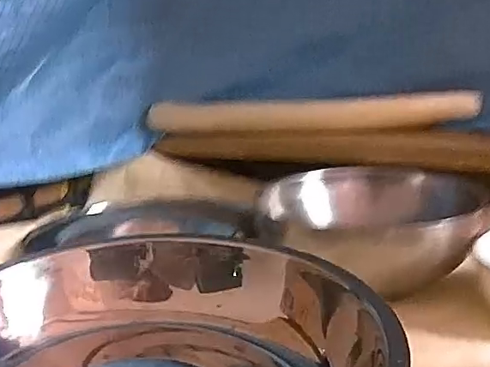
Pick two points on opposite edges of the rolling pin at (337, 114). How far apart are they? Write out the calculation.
Real size ~ 24.0 cm
Edges: (147, 122), (481, 108)
Apparent size = sqrt((481 - 147)**2 + (122 - 108)**2) = 334 px
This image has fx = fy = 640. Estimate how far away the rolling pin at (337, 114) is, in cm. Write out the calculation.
Depth = focal length * real size / apparent size = 640 * 24.0 / 334 = 46.0 cm
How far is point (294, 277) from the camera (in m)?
0.20
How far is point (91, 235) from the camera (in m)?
0.40
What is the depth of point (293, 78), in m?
0.46
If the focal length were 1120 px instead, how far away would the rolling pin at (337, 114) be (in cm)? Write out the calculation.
Depth = focal length * real size / apparent size = 1120 * 24.0 / 334 = 80.5 cm
